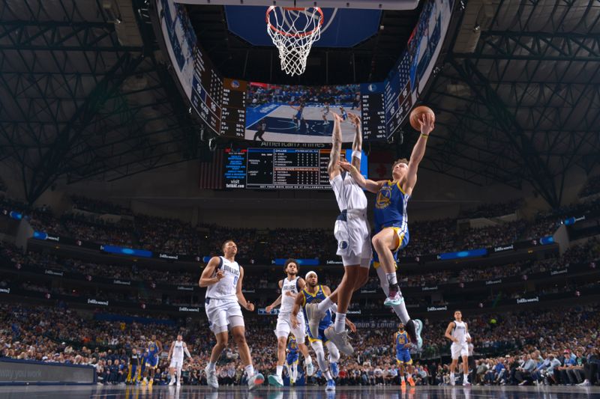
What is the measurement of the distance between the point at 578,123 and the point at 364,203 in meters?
29.6

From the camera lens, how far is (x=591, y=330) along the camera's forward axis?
89.2 feet

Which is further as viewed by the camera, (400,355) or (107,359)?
(107,359)

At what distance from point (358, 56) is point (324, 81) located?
136 inches

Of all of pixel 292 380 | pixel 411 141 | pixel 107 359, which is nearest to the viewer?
pixel 292 380

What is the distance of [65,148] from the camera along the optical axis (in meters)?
30.1

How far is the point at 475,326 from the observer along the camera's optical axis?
115 ft

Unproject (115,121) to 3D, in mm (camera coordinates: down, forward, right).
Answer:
(-4873, 32781, -11551)

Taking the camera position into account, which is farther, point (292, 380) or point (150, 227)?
point (150, 227)

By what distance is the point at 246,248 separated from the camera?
40.4 metres

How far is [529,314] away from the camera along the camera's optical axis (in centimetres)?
3488

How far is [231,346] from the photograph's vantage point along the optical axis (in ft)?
111

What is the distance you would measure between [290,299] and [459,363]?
17.0 meters

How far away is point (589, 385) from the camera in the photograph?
14.4 metres

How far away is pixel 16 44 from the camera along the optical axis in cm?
2312

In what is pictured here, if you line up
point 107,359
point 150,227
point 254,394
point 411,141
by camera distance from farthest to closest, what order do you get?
1. point 150,227
2. point 411,141
3. point 107,359
4. point 254,394

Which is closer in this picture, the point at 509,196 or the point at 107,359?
the point at 107,359

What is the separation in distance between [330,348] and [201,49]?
20.5 meters

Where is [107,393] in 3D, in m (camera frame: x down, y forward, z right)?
(3.07, 8.30, -3.04)

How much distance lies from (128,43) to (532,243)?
27.1m

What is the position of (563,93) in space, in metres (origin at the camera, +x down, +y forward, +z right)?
(-6.05, 29.80, 14.97)

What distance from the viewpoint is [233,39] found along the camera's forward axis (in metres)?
29.7

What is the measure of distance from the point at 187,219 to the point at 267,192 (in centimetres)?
759
